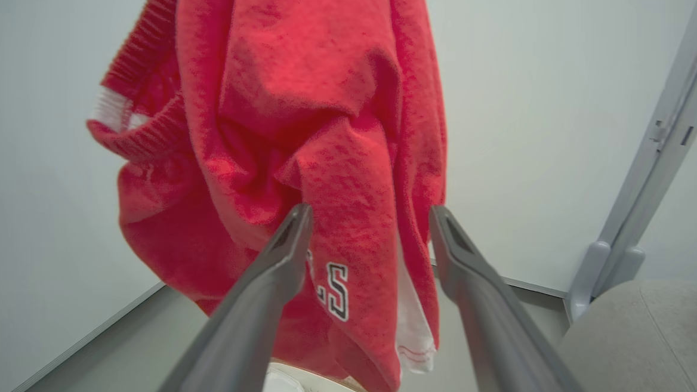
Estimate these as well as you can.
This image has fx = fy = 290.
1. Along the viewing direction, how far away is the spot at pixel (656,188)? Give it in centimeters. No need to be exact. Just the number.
53
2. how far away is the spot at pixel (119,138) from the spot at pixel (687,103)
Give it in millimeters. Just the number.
790
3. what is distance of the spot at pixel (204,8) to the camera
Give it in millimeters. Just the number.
108
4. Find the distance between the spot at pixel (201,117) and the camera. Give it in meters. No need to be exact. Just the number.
0.11
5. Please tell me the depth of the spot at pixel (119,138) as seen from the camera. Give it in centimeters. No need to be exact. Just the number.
12
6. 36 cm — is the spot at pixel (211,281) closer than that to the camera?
Yes.
